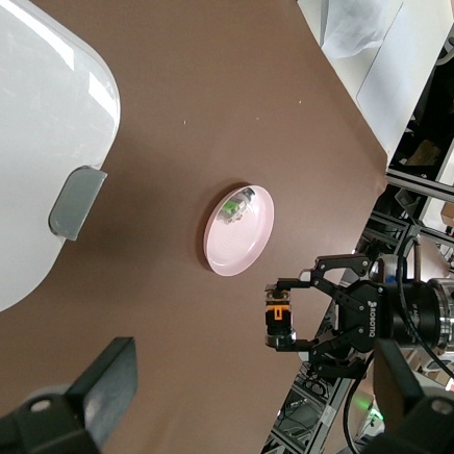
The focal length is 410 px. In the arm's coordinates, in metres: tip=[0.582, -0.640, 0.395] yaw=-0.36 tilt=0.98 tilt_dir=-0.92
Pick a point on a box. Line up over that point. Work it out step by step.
Box: at (7, 161)
Spot straight below the gripper: (5, 193)
Offset right in the image ≈ 0.009 m
Offset up in the image ≈ 0.022 m
Image right, in the arm's axes = (cos(yaw), sin(yaw)) = (cos(-0.36), sin(-0.36)) = (0.936, -0.352)
Image up, in the arm's axes = (-sin(yaw), cos(yaw)) = (0.352, 0.936)
Move = offset right · image right + offset up · image up = 0.009 · (0.936, -0.352) + 0.022 · (0.352, 0.936) = (0.016, 0.017) m
New position = tip + move = (0.582, -0.640) + (0.016, 0.017) = (0.598, -0.623) m
Distance to move = √(0.016² + 0.017²) = 0.023 m
Lined up before moving (within 0.02 m)? 0.023 ≥ 0.02, so no
